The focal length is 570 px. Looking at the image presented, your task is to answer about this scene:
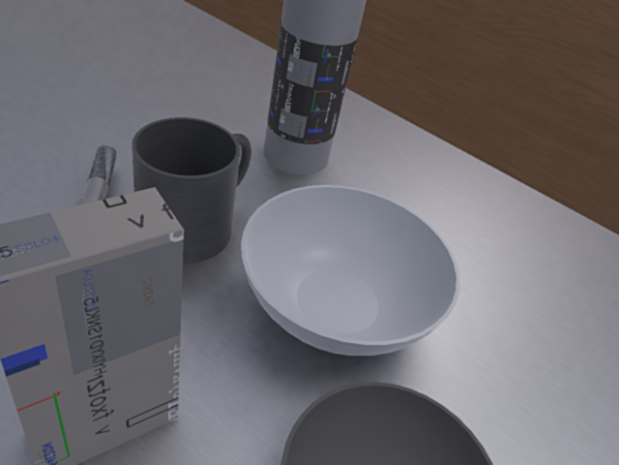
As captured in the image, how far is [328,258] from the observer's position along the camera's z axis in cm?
52.6

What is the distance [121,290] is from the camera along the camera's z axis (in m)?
0.278

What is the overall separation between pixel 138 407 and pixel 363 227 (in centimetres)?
26.1

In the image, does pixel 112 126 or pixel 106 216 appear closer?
pixel 106 216

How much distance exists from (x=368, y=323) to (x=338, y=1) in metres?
0.282

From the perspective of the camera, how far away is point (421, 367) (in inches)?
18.09

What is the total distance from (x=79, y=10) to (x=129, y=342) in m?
0.696

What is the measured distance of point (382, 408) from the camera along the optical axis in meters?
0.401

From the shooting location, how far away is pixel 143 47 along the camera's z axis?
2.563 ft

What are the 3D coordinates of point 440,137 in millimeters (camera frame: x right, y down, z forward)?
(243, -177, 1056)

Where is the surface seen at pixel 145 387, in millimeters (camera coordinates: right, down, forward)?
(-99, 94, 344)

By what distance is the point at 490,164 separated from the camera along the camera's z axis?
1.015 m

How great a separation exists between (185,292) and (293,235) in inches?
4.26

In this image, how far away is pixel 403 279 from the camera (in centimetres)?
50.7

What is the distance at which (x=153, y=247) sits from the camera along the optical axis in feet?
0.890

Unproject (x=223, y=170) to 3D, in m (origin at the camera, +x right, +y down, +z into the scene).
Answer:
(-0.068, -0.049, 0.452)

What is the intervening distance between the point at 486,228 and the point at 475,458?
0.293 meters

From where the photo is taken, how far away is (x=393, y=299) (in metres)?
0.500

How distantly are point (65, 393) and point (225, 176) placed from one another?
8.33 inches
